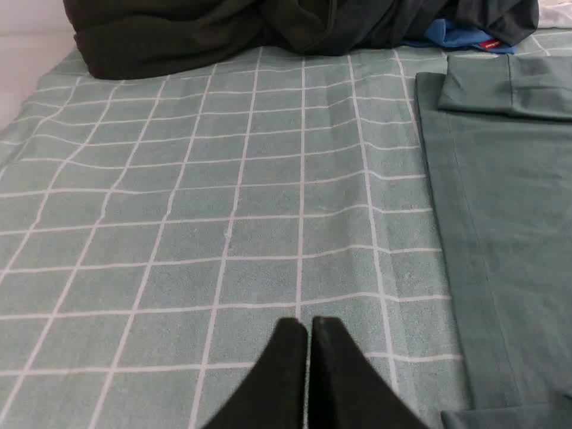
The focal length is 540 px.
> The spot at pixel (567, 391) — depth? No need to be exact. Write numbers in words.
Twenty-four centimetres
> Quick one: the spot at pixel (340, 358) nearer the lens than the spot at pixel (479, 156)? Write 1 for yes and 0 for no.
1
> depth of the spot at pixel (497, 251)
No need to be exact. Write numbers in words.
Thirty-two centimetres
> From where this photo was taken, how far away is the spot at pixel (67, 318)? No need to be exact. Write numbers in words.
Thirty-one centimetres
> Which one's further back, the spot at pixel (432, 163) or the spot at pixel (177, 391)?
The spot at pixel (432, 163)
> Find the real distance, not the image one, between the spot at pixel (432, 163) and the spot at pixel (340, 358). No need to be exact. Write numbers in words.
Thirty-two centimetres
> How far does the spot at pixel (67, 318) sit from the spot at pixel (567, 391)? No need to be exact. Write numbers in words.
Twenty-seven centimetres
